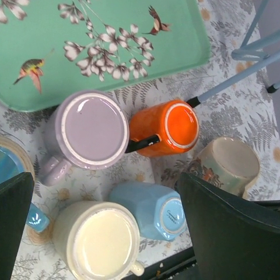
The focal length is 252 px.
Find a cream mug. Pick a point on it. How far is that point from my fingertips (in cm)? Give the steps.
Where the fingertips would meet: pixel (107, 174), depth ≈ 14.9 cm
Cream mug: pixel (98, 242), depth ≈ 30.2 cm
Ahead = object depth - fingertip depth = 30.2 - 14.9 = 15.3 cm
Right of the fingertips ≈ -1.2 cm
Down from the fingertips ≈ 10.1 cm
Total distance = sqrt(ahead^2 + right^2 + down^2) = sqrt(15.3^2 + (-1.2)^2 + 10.1^2) = 18.4 cm
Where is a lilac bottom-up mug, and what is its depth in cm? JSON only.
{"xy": [87, 128], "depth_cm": 31.1}
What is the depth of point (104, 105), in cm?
32.4
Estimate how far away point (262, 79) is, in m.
0.646
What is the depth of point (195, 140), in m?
0.394
